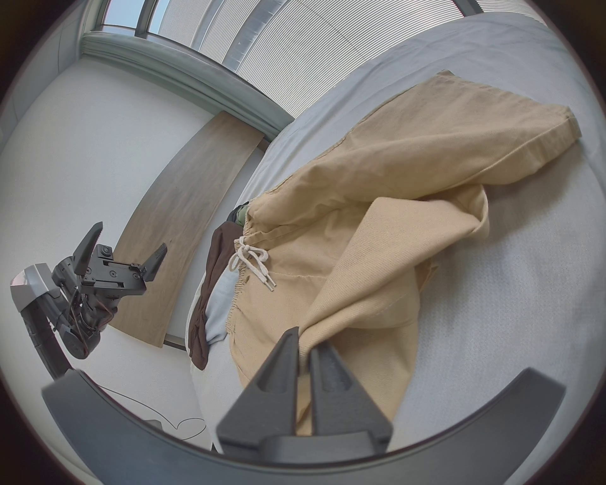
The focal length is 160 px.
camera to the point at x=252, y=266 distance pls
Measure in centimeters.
24.5 centimetres

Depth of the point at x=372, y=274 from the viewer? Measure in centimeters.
6.9 centimetres

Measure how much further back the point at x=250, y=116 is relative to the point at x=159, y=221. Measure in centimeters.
29.4 centimetres

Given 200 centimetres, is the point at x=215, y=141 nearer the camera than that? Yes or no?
Yes

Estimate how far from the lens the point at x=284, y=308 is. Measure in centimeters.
17.9 centimetres

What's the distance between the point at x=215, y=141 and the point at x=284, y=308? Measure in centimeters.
116.6 centimetres

